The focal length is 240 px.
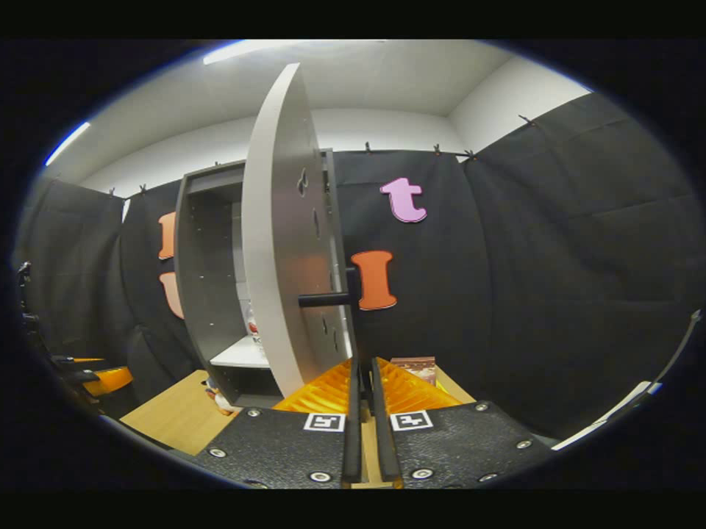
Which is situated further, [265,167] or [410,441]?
[265,167]

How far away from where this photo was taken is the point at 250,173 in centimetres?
9.2

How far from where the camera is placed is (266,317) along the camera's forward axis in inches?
3.73

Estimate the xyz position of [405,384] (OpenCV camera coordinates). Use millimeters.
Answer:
(25, 64, 95)

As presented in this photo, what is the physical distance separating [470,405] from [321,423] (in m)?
0.052

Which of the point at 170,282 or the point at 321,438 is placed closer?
the point at 321,438

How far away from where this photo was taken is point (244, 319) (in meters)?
0.395

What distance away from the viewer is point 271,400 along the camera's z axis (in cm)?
29.6

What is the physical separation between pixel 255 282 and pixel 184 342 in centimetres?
70.5

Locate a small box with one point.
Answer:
(414, 367)

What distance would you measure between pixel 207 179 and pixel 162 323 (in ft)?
1.849

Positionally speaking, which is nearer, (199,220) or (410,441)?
(410,441)

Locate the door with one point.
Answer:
[276, 242]

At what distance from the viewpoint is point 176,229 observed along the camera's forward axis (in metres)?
0.234

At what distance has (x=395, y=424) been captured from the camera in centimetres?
5.7

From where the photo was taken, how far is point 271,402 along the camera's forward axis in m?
0.289

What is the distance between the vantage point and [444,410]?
0.201 feet

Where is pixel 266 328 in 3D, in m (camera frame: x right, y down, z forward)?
(-0.038, 0.032, 0.095)

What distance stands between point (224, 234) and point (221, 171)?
13.0cm
